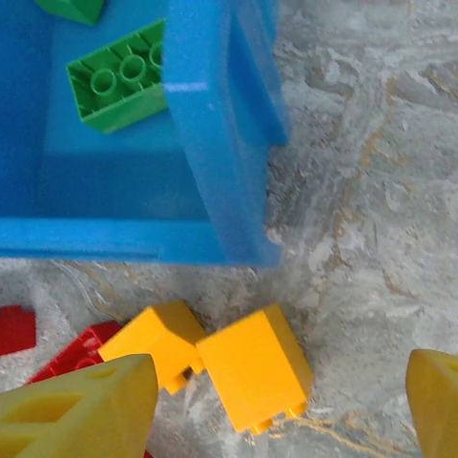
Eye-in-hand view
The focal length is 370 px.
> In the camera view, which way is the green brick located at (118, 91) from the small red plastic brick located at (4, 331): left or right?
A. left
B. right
B
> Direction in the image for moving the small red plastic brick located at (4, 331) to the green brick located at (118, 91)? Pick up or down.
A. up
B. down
A
